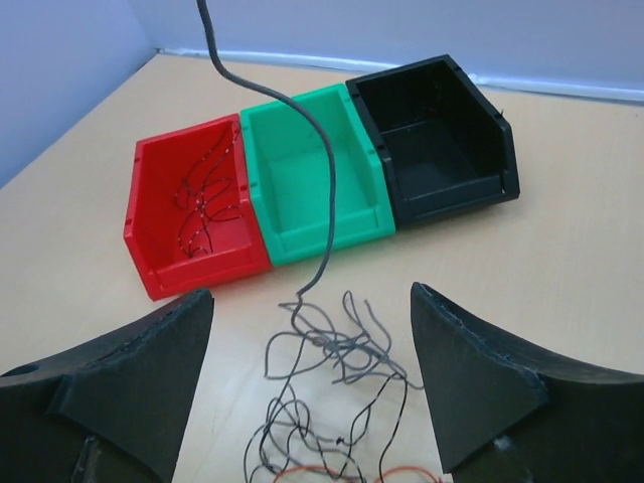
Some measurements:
(1) Compared with the red open-fronted plastic bin at pixel (193, 235), is the black bin at pixel (441, 140) on the right or the left in the picture?
Solution: Right.
(2) Would a 130 mm advance along the gripper axis move the fingertips beyond the level of the red open-fronted plastic bin at pixel (193, 235)? Return a boolean.
Solution: False
(3) To put the black bin at pixel (441, 140) at the red open-fronted plastic bin at pixel (193, 235), which way in the frame must it move? Answer with up or down.
Solution: Down.
